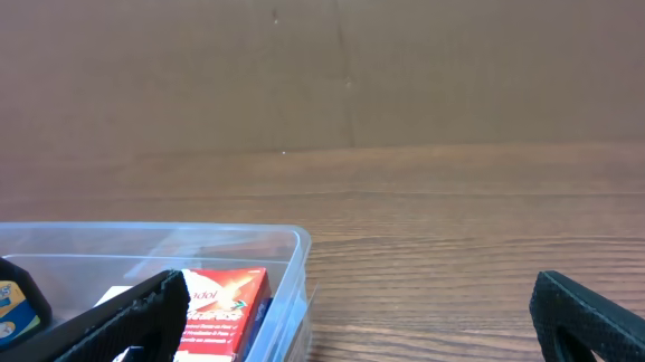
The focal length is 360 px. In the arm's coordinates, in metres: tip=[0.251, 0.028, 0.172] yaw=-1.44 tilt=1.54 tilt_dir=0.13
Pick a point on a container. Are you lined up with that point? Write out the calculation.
Container: pixel (83, 257)
Going straight down, the gripper lands: below the picture
Offset right in the picture ~ -0.259 m
Offset up in the picture ~ 0.183 m
Picture right, in the arm's axes = (cos(yaw), sin(yaw)) = (cos(-1.44), sin(-1.44)) = (0.130, -0.991)
Picture up, in the arm's axes = (-sin(yaw), cos(yaw)) = (0.991, 0.130)
Move = offset right * picture right + offset up * picture up = -0.259 * (0.130, -0.991) + 0.183 * (0.991, 0.130) = (0.148, 0.280) m
Target = tip + move = (0.251, 0.028) + (0.148, 0.280) = (0.399, 0.308) m
Length of the move = sqrt(0.148**2 + 0.280**2) = 0.317 m
Lined up (within 0.02 m)? 0.317 >= 0.02, so no
